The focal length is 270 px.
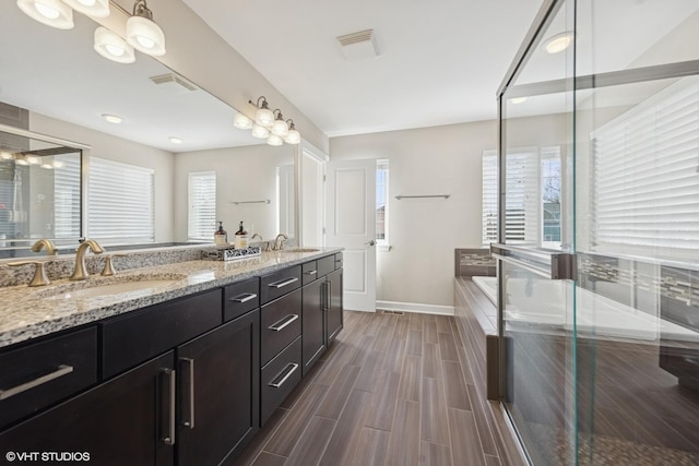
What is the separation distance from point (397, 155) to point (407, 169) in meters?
0.25

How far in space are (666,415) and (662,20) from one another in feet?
6.15

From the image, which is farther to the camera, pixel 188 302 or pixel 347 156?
pixel 347 156

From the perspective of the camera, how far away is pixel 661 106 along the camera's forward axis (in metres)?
1.40

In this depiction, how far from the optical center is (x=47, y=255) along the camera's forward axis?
3.31ft

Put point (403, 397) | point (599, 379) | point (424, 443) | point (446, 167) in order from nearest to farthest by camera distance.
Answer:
point (599, 379), point (424, 443), point (403, 397), point (446, 167)

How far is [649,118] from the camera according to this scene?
4.78ft

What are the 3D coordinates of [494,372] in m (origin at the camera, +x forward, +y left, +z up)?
(1.63, -0.89, -0.86)

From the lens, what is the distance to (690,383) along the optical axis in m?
1.34

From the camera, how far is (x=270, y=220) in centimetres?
247

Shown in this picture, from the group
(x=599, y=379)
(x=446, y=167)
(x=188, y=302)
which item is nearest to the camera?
(x=188, y=302)

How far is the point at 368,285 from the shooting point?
341 cm

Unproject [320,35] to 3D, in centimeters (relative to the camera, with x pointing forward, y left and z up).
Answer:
(179, 20, 133)

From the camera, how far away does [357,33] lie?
69.2 inches

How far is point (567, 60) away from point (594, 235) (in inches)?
31.7

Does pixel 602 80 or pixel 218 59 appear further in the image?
pixel 218 59

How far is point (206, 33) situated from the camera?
1.68m

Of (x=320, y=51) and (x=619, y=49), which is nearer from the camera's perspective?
(x=619, y=49)

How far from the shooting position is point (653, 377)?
1.38 meters

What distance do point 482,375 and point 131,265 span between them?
215 cm

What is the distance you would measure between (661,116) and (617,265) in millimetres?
823

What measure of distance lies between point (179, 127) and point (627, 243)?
270cm

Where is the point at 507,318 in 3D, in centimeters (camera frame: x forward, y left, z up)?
(154, -92, -50)
